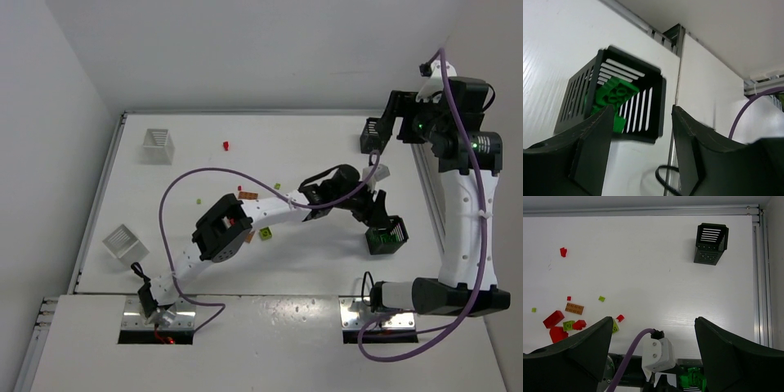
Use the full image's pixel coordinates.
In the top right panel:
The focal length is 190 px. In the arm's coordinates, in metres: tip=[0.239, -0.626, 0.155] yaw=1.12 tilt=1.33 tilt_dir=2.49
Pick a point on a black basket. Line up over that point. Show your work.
Black basket: pixel (578, 98)
Spot straight below the gripper: (581, 132)
Offset right in the image: about -0.029 m
Offset up in the image: about 0.021 m
Image right, in the arm's axes = (cos(yaw), sin(yaw)) = (cos(1.12), sin(1.12)) = (0.436, 0.900)
Image up, in the arm's axes = (-sin(yaw), cos(yaw)) = (-0.900, 0.436)
Move = offset right * image right + offset up * image up = -0.029 * (0.436, 0.900) + 0.021 * (-0.900, 0.436) = (-0.032, -0.017) m
Target = tip + move = (0.239, -0.626) + (-0.032, -0.017) = (0.207, -0.643) m
Length of the move = sqrt((-0.032)^2 + (-0.017)^2) = 0.036 m
Lined up to begin with (within 0.02 m)? 0.036 >= 0.02, so no
